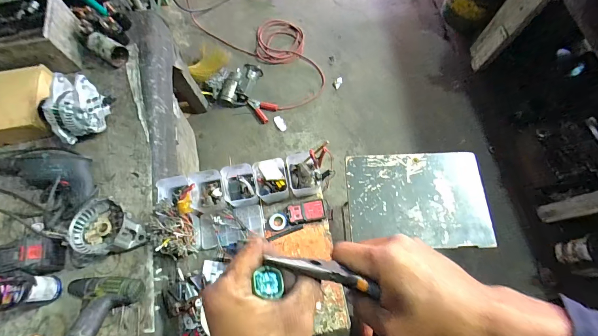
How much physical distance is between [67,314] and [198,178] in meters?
0.47

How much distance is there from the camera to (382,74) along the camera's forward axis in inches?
67.28

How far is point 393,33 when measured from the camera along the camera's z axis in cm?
179.4

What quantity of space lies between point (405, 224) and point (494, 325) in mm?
663

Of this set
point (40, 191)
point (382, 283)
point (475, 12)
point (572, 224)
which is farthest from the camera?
point (475, 12)

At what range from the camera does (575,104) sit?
1.29 meters

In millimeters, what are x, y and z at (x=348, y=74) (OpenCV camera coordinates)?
(276, -523, 1696)

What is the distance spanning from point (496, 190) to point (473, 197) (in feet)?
2.47

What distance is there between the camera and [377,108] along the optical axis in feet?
5.52

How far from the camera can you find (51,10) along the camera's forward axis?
36.01 inches

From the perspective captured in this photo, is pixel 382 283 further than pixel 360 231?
No

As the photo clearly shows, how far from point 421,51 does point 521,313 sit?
1805 mm

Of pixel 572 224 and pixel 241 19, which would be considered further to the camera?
pixel 241 19

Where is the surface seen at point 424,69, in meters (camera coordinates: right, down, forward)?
(0.709, -0.555, 1.705)

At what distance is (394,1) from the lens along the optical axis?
6.209ft

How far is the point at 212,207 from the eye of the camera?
0.89m

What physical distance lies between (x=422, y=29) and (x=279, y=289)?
77.60 inches

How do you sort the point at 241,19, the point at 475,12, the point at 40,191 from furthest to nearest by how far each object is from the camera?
the point at 241,19, the point at 475,12, the point at 40,191

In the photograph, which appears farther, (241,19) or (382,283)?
(241,19)

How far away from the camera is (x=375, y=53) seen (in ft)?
5.69

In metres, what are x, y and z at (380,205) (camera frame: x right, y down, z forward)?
(0.235, 0.109, 0.873)

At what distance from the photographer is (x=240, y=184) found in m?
0.89

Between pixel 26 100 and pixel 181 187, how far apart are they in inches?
20.16
